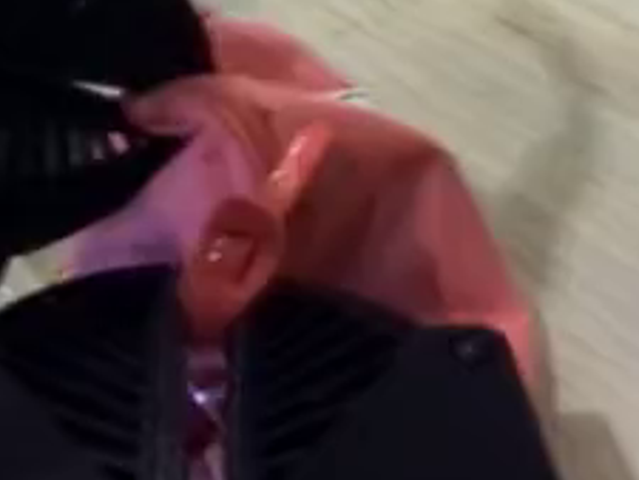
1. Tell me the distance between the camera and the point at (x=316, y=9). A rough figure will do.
~32 cm
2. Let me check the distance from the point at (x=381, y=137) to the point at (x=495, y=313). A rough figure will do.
~5 cm
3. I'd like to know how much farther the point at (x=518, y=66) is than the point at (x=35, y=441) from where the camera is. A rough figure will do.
~15 cm
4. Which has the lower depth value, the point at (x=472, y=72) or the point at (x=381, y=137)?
the point at (x=381, y=137)
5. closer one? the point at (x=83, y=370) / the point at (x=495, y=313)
the point at (x=83, y=370)
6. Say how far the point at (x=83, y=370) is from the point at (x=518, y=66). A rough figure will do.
~18 cm
